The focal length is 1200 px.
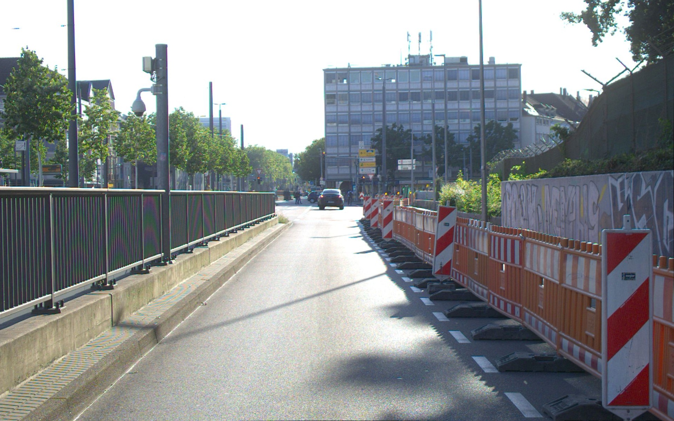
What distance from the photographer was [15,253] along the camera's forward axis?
28.2 feet

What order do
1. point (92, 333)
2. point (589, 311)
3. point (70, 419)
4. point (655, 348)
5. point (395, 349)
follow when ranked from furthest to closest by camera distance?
point (395, 349)
point (92, 333)
point (589, 311)
point (70, 419)
point (655, 348)

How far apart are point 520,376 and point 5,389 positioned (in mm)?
4282

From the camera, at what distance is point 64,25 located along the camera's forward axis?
42.7 m

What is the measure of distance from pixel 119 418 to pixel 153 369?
6.92 feet

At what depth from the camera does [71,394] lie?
7906 millimetres

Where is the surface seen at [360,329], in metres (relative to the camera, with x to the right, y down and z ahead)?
(0.28, 1.33, 13.03)

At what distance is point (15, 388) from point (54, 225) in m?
2.18

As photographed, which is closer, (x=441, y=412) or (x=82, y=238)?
(x=441, y=412)

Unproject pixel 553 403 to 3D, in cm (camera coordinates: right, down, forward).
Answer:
(158, 142, 868)

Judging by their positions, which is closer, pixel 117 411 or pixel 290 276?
pixel 117 411

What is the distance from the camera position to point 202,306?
14881 millimetres

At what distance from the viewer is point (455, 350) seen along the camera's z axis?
11.5 m

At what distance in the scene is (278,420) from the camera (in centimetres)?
785

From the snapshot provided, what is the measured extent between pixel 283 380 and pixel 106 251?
10.6 ft

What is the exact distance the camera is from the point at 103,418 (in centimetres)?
799

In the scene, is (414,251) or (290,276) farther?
(414,251)

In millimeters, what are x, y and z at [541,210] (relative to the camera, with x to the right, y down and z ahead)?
(4691, 91, 27256)

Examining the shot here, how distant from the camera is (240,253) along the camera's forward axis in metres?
24.9

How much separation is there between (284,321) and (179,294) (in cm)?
216

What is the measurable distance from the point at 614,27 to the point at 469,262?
114ft

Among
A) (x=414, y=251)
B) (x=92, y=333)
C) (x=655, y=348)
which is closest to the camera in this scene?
(x=655, y=348)

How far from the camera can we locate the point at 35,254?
916 centimetres
